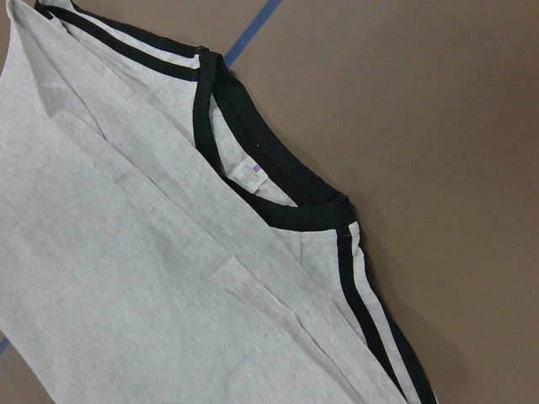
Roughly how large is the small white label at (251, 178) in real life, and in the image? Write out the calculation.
Real size ≈ 2.6 cm
Edges: (238, 165), (259, 186)
Size in the image = √((259 - 238)² + (186 - 165)²) = 30 px
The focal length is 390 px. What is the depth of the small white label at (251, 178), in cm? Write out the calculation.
Depth = focal length × real size / size in the image = 390 × 2.6 / 30 = 33.8 cm
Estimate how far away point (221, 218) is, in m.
0.342
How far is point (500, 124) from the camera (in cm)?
26.7
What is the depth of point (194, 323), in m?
0.353
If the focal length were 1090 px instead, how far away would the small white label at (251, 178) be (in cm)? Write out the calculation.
Depth = focal length × real size / size in the image = 1090 × 2.6 / 30 = 94.5 cm
